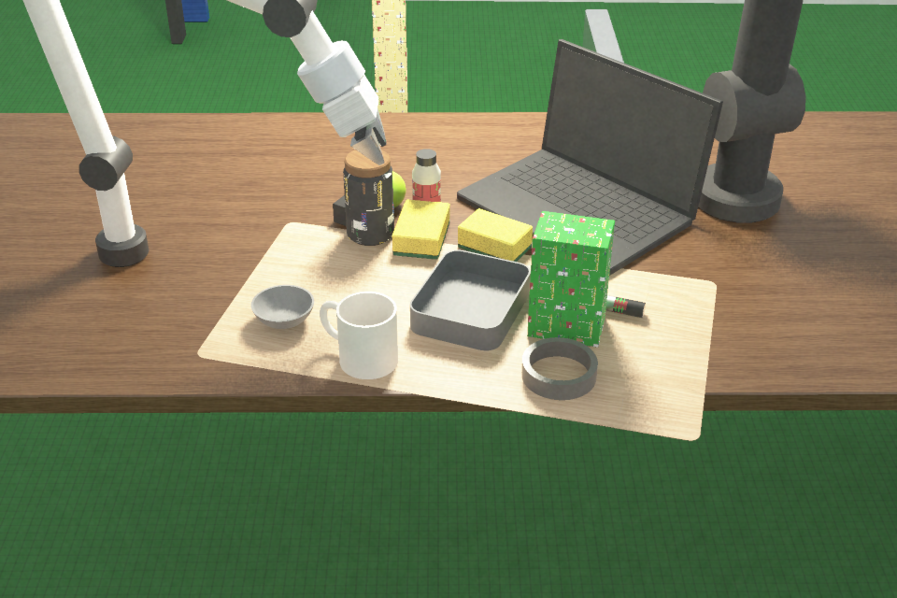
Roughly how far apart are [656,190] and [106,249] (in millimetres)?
809

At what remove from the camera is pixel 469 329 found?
1446 mm

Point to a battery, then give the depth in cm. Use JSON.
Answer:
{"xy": [625, 306], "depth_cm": 150.7}

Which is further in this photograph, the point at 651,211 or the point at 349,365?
the point at 651,211

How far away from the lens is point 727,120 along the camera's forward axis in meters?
1.631

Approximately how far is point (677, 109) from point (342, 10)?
8.366 feet

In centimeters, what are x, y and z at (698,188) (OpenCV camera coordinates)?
(36.6, -16.2, 166.9)

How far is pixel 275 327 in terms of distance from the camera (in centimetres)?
147.5

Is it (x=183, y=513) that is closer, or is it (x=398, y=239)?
(x=398, y=239)

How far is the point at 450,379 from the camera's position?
1411 mm

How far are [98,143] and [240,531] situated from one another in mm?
814

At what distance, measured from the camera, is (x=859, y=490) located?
2114 mm

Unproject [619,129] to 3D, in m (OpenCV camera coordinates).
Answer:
(0.261, -0.259, 1.742)

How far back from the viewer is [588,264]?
1394 mm

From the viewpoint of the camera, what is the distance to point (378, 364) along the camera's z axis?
140.1cm

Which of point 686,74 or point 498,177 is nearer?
point 498,177

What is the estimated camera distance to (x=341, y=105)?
1.405m

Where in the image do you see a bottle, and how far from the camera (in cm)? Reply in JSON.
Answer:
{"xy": [426, 177], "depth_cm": 167.2}

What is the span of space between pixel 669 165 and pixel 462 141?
382 millimetres
